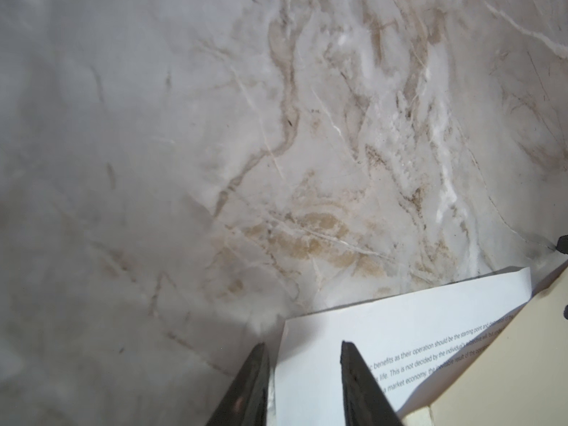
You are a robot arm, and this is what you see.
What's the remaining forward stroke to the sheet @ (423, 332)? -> Close to 0.033 meters.
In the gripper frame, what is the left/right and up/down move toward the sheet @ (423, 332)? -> Move 0.068 meters right and 0.026 meters down.
